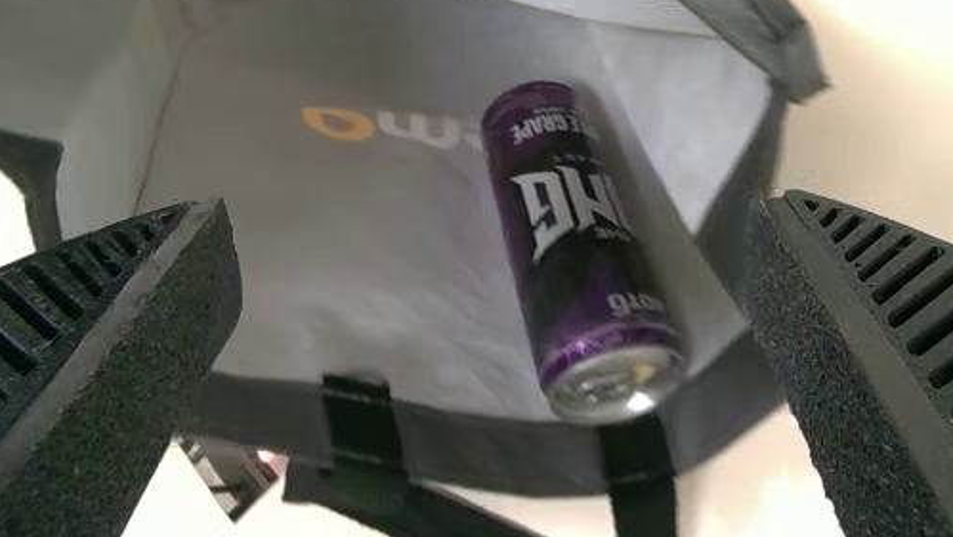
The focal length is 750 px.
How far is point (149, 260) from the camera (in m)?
0.095
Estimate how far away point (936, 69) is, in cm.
39.7
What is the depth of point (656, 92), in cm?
26.1
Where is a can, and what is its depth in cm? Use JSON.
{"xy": [579, 239], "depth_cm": 29.9}
